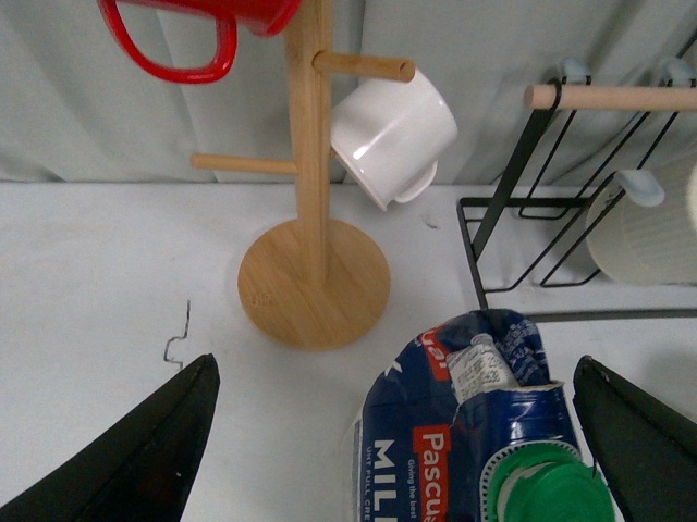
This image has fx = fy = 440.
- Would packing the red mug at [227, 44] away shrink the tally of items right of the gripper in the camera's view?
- No.
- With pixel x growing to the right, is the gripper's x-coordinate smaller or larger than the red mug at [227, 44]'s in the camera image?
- Larger.
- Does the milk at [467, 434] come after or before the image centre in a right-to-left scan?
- Before.
